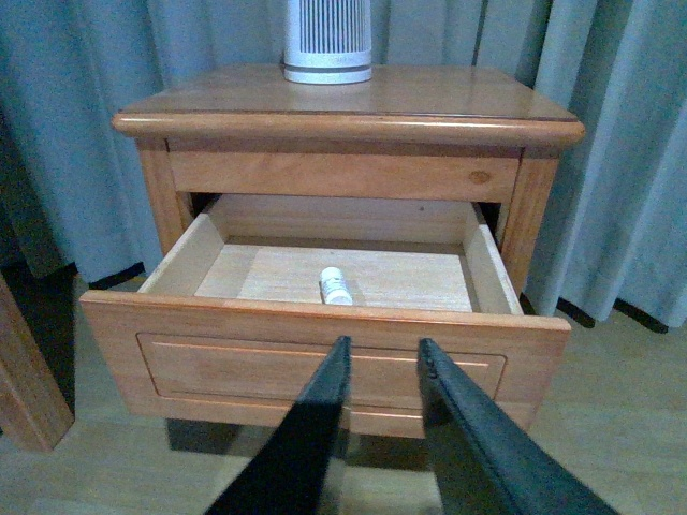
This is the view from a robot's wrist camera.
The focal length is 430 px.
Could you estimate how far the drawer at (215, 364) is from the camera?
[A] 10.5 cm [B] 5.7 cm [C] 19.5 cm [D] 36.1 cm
D
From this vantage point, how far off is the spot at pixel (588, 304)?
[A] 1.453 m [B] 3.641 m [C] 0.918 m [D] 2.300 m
C
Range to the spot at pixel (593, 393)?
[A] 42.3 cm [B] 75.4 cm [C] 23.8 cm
B
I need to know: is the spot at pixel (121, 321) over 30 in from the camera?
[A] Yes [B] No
B
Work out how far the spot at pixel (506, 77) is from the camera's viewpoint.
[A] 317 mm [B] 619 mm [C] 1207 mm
B
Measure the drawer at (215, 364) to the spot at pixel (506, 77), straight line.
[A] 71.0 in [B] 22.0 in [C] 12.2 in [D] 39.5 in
B
